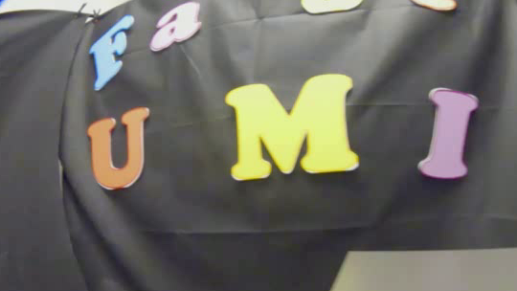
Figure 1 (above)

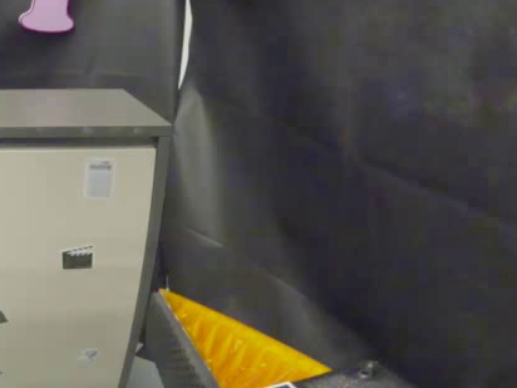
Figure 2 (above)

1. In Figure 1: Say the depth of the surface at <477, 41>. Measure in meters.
0.711 m
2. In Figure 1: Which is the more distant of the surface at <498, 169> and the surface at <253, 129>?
the surface at <253, 129>
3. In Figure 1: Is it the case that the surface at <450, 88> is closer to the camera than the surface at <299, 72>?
yes
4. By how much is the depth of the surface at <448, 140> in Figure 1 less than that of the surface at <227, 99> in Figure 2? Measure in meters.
0.230 m
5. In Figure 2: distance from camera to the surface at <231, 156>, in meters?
0.993 m
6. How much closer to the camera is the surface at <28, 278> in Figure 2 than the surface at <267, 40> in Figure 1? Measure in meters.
0.453 m
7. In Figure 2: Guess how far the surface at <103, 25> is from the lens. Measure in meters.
0.916 m
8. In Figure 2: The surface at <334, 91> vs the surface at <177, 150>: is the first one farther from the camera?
no
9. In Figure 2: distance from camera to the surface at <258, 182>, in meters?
0.939 m
